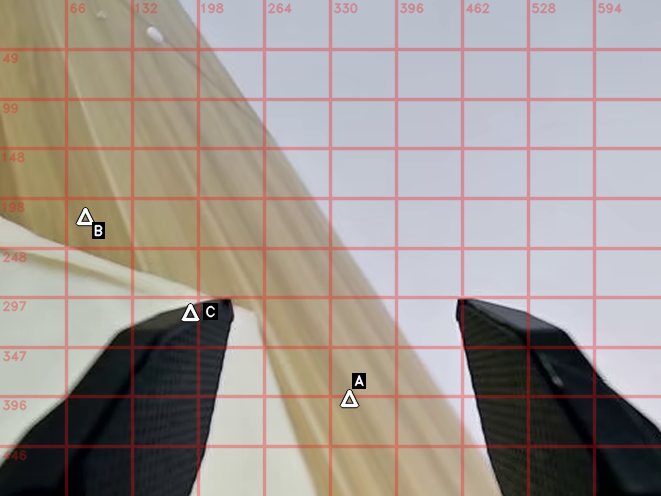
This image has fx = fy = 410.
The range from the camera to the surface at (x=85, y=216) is 25.1 centimetres.
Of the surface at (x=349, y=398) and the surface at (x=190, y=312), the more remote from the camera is the surface at (x=349, y=398).
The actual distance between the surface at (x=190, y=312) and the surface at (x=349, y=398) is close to 34.6 centimetres.
